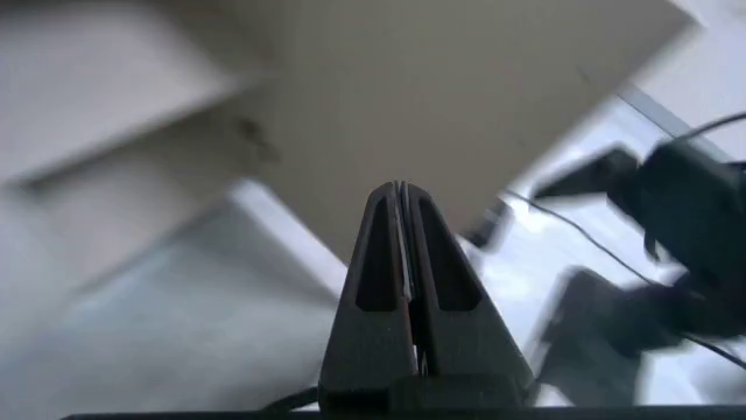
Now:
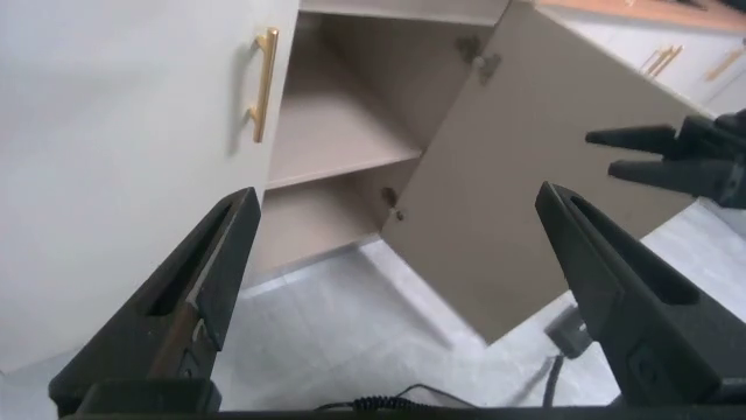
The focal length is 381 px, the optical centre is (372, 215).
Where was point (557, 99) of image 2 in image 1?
out of view
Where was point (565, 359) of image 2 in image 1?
[482, 254]
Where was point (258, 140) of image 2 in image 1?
out of view
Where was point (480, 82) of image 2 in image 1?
out of view
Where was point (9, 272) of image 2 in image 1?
out of view
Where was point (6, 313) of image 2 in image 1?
out of view
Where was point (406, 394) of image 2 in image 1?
hidden
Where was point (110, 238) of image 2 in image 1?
out of view
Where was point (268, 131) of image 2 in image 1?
out of view
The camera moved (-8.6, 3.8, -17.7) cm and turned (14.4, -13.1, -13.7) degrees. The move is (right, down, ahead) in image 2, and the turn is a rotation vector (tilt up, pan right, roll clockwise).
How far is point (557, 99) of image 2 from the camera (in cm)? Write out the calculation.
In image 1: out of view, so can't triangulate
Estimated depth ≈ 58.0 cm
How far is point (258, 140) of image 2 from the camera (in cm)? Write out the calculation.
In image 1: out of view, so can't triangulate
Estimated depth ≈ 48.7 cm
